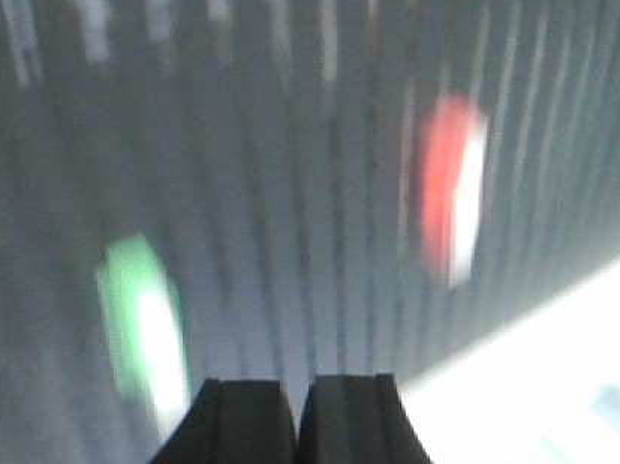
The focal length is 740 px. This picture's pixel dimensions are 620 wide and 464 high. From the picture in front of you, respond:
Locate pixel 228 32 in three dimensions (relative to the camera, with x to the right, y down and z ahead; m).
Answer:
(-0.024, -0.059, 0.219)

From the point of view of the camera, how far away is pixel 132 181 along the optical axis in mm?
227

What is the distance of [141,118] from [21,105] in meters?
0.03

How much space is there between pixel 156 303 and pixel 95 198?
55 millimetres

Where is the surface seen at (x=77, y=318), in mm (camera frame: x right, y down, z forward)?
(-78, 29, 244)

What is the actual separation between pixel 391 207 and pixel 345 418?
223 mm

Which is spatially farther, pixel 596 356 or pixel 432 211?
pixel 596 356

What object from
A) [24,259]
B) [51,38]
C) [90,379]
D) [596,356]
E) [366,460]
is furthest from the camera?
[596,356]

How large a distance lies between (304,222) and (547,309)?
0.22m

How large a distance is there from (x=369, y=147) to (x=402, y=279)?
0.09 metres

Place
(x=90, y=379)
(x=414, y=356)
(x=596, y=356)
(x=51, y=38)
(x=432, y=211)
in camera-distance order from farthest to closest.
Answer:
1. (x=596, y=356)
2. (x=414, y=356)
3. (x=432, y=211)
4. (x=90, y=379)
5. (x=51, y=38)

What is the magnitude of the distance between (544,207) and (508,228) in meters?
0.03

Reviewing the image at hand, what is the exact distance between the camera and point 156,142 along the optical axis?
0.22 m

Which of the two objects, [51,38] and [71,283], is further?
[71,283]

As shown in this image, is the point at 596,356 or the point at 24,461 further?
the point at 596,356

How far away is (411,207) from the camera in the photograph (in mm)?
320

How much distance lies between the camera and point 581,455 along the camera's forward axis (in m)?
1.24

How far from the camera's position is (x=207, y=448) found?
0.289 feet

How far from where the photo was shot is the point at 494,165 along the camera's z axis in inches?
13.42

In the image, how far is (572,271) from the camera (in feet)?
1.46

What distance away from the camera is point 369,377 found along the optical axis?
10.4cm

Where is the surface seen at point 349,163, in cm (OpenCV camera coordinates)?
(1.5, -2.6, 28.1)

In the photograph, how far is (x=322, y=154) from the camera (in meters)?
0.27
